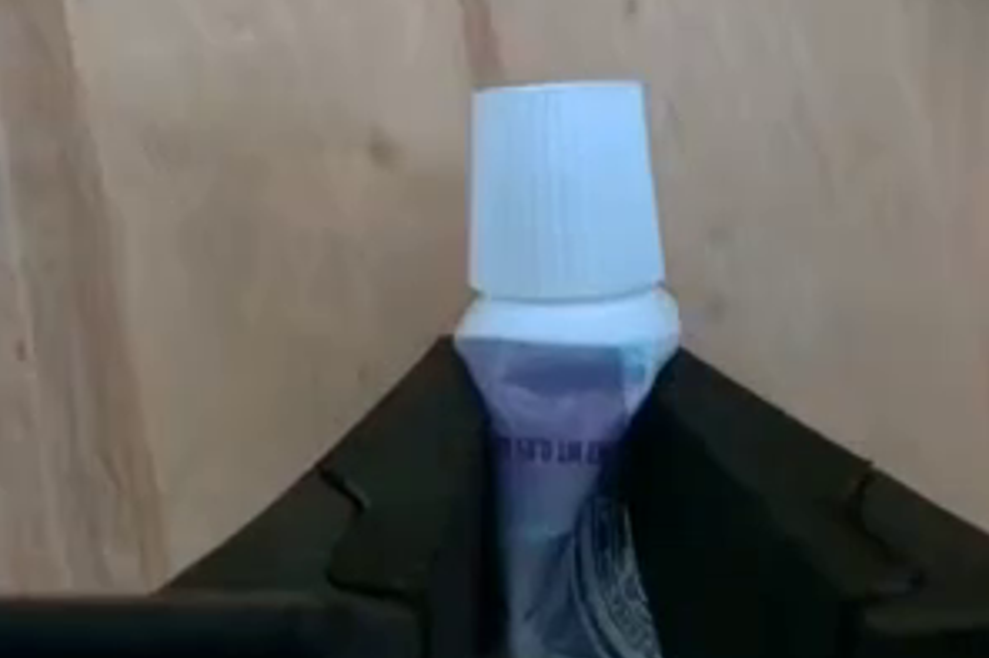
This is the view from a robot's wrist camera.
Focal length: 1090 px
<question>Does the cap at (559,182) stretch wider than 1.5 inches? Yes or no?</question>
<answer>No</answer>
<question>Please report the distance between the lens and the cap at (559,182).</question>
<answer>4 inches</answer>
